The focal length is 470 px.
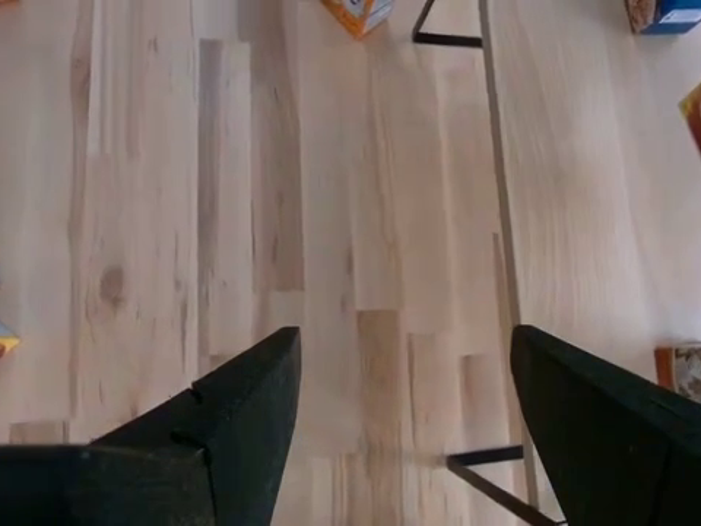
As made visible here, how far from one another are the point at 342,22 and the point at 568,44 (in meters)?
0.22

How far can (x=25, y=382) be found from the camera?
0.36 metres

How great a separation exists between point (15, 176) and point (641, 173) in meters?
0.47

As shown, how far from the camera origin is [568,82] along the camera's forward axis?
0.31m

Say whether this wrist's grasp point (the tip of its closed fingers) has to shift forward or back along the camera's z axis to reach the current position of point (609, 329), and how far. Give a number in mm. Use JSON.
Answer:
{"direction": "forward", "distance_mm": 181}

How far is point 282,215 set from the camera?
1.368ft

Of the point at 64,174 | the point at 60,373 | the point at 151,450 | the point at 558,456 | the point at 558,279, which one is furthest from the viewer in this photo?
the point at 64,174

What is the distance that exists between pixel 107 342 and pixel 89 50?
0.25 m

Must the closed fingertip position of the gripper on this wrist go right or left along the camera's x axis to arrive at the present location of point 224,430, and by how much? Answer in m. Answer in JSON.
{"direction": "left", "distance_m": 0.032}

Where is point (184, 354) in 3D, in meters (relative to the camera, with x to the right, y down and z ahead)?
(-0.133, 0.074, 0.385)

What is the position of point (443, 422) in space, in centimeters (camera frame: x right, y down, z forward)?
(8.2, 14.0, 41.2)

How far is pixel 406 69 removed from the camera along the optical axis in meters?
0.46

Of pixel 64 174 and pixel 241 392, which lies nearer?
pixel 241 392

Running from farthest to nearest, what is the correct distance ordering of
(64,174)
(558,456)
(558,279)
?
(64,174) > (558,279) > (558,456)

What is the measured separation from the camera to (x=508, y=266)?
0.960 ft

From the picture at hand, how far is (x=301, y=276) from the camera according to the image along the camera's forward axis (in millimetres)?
411

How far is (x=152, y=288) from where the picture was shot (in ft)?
1.27

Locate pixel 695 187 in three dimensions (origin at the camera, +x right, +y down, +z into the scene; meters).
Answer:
(0.241, -0.052, 0.318)

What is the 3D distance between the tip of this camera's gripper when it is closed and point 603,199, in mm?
255

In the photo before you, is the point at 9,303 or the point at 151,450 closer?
the point at 151,450

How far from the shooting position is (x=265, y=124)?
427 millimetres

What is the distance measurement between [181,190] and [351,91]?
0.592ft

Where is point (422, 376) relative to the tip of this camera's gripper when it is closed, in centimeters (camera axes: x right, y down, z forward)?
(5.0, 8.1, 30.7)

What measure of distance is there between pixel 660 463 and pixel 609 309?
26.6 centimetres

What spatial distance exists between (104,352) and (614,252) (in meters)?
0.38

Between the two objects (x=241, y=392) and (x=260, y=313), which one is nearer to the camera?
(x=241, y=392)

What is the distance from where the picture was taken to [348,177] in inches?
17.05
